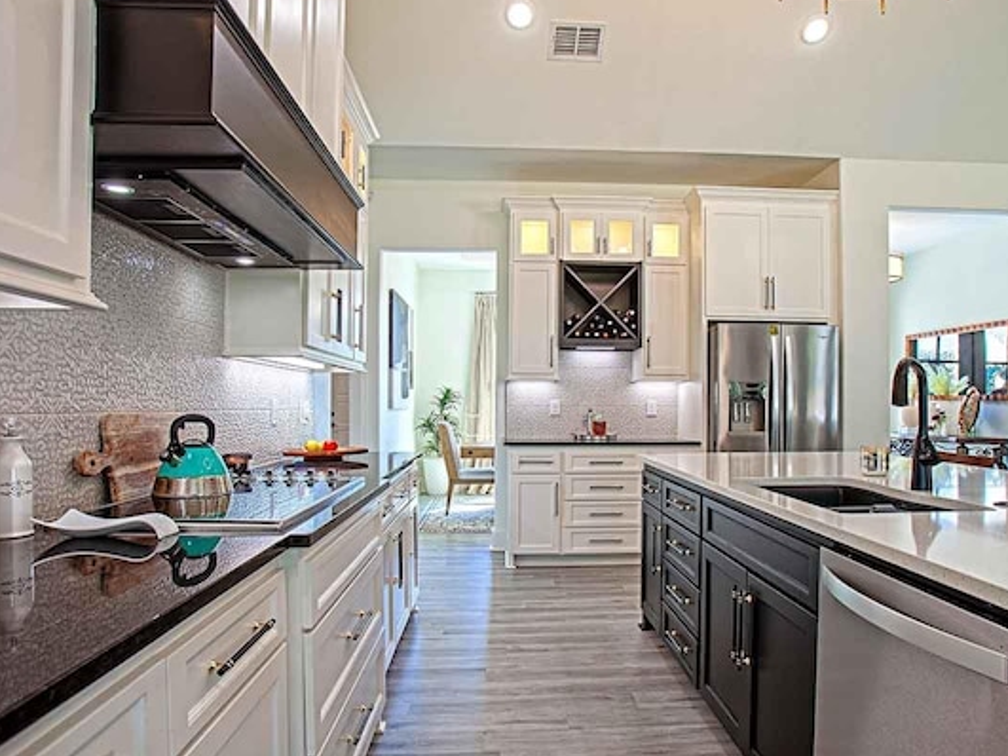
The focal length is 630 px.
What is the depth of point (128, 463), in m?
1.747
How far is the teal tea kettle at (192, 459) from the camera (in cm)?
169.6
